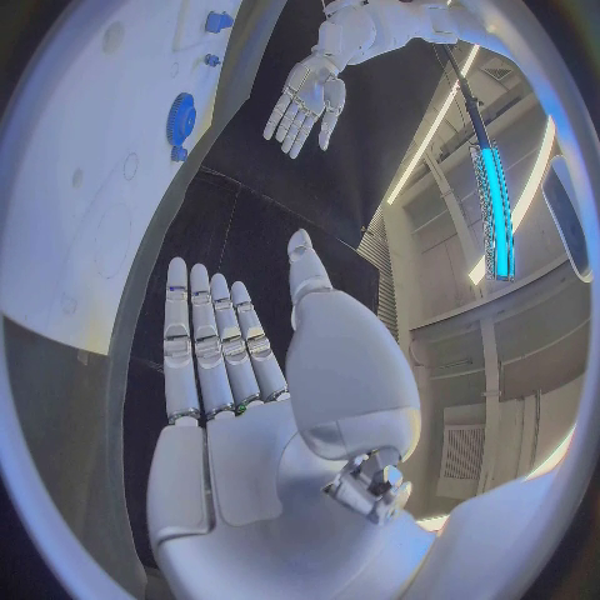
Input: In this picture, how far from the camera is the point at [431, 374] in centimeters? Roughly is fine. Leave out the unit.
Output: 154
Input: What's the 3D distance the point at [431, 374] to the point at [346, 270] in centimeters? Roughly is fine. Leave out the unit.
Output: 161
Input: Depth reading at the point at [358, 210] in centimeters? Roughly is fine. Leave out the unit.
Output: 110
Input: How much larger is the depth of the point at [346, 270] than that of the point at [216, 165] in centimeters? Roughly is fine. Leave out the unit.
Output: 40
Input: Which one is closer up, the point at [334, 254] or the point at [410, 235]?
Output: point at [334, 254]
